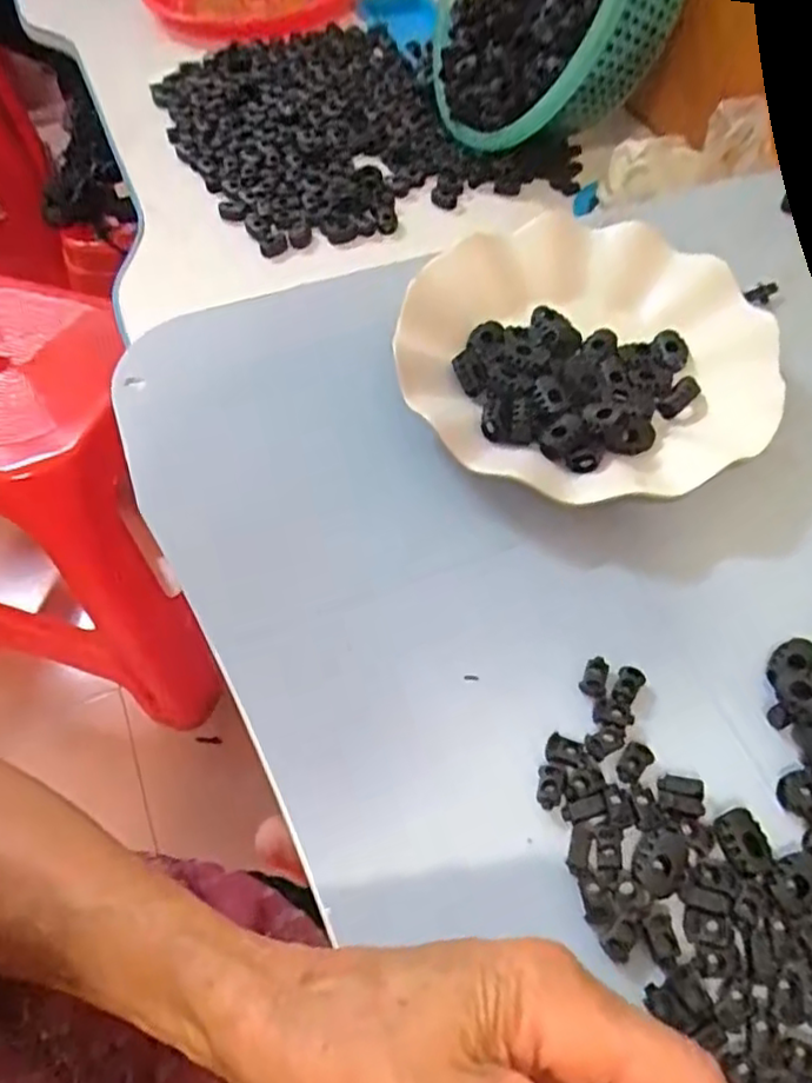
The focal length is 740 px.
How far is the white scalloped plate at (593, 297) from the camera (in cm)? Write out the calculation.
Edge pixels: (392, 358), (779, 358)
True span: about 18.9 cm
Apparent span = 779 - 392 = 387 px
Depth = focal length * true span / apparent span = 740 * 18.9 / 387 = 36.1 cm
